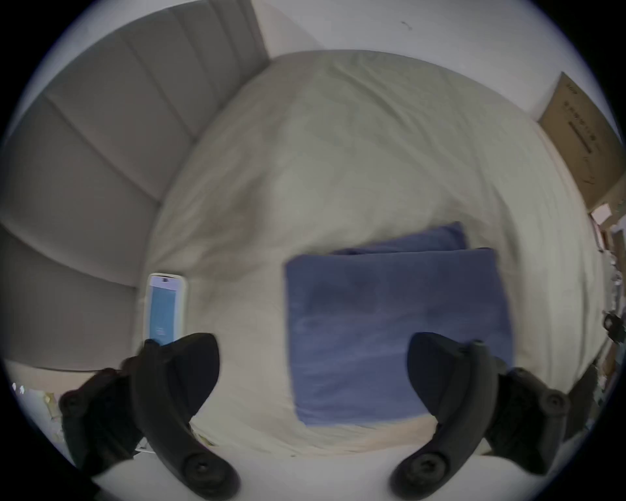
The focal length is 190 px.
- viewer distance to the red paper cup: Not in this picture.
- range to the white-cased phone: 0.20 m.
